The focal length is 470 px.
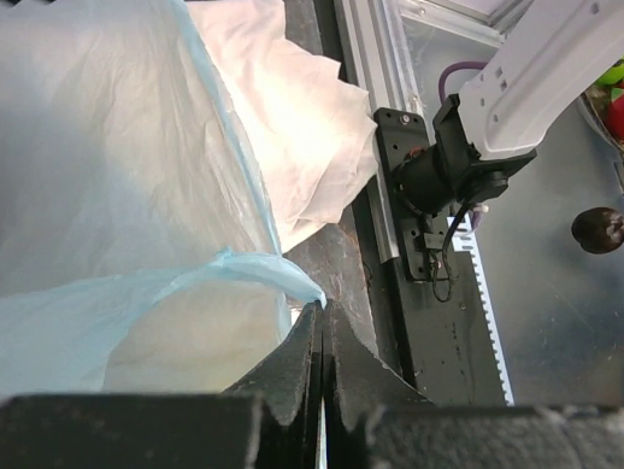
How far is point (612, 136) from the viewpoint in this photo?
0.70m

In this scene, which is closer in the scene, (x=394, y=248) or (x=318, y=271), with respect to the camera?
(x=318, y=271)

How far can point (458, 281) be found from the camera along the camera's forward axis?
20.07 inches

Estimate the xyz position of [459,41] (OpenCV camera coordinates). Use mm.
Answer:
(209, -272, 669)

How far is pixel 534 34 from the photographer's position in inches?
11.32

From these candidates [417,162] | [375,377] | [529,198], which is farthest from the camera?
[529,198]

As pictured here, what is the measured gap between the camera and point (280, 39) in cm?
47.8

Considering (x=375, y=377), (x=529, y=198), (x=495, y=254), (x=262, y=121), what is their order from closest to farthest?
(x=375, y=377) < (x=262, y=121) < (x=495, y=254) < (x=529, y=198)

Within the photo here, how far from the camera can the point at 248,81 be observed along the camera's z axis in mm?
429

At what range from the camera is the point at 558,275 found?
60.5cm

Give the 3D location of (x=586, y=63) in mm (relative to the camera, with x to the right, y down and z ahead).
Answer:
(162, -101, 274)

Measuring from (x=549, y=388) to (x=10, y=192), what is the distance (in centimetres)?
55.4

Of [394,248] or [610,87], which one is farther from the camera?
[610,87]

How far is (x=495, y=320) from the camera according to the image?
522 millimetres

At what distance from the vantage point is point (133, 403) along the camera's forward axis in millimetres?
33

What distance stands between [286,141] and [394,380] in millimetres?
369

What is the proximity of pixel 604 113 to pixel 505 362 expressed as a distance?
0.44 m

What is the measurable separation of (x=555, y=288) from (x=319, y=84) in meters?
0.39

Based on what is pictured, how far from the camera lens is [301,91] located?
1.543ft

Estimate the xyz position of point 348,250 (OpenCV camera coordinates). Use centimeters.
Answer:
(3.6, 1.5, 45.9)

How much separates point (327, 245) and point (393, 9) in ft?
1.17

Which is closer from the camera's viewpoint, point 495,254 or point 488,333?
point 488,333

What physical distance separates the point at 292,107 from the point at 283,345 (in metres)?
0.38
